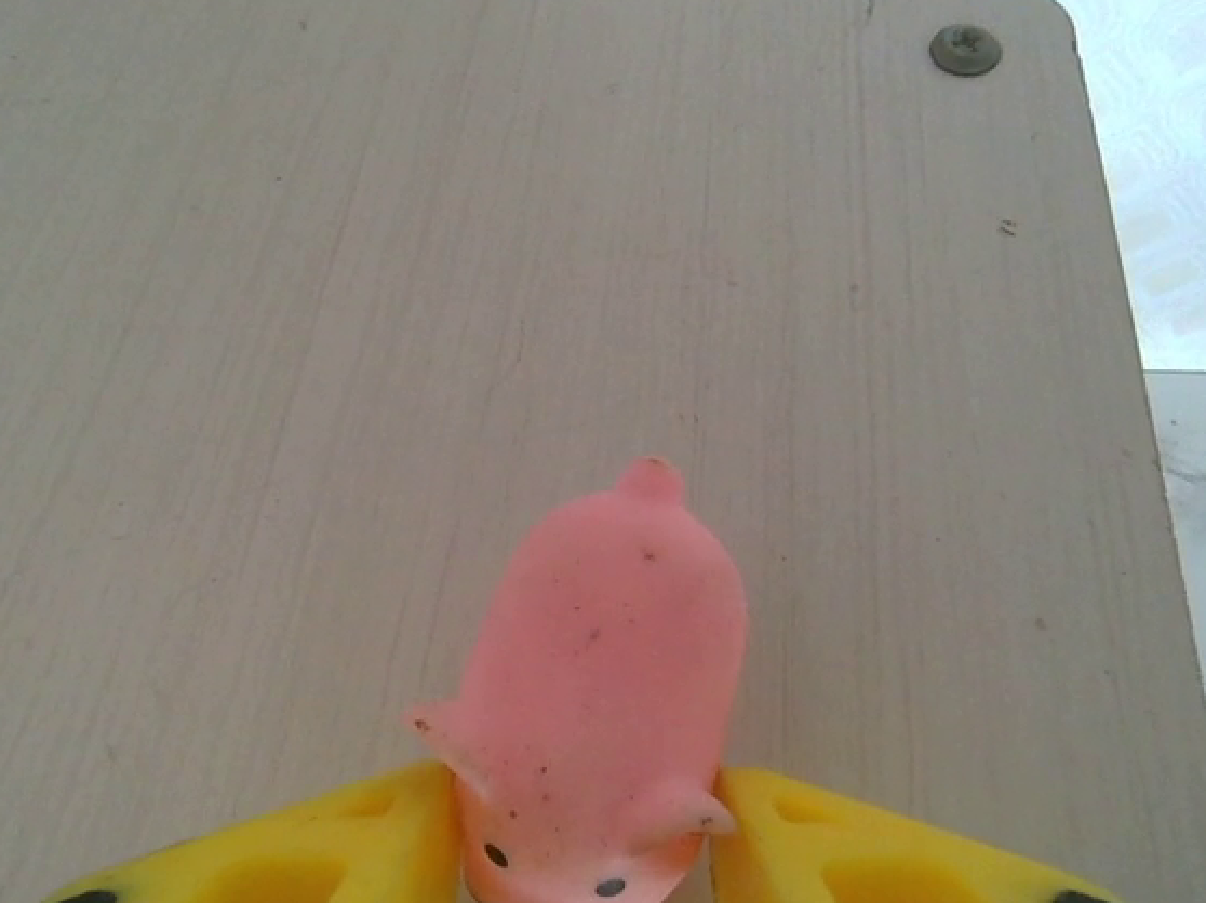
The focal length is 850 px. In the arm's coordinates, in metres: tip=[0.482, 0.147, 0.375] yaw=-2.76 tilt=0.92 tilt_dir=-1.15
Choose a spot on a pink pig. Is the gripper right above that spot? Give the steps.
Pink pig: pixel (593, 755)
Going straight down, the gripper lands at: (586, 808)
Offset right in the picture ≈ 0.002 m
Offset up in the picture ≈ 0.001 m
Picture right, in the arm's axes = (cos(yaw), sin(yaw)) = (cos(-2.76), sin(-2.76)) = (-0.928, -0.372)
Picture up, in the arm's axes = (-sin(yaw), cos(yaw)) = (0.372, -0.928)
Move = offset right * picture right + offset up * picture up = 0.002 * (-0.928, -0.372) + 0.001 * (0.372, -0.928) = (-0.001, -0.002) m
New position = tip + move = (0.482, 0.147) + (-0.001, -0.002) = (0.481, 0.145) m
Length of the move = sqrt((-0.001)^2 + (-0.002)^2) = 0.002 m
Lined up (within 0.02 m)? 0.002 < 0.02, so yes
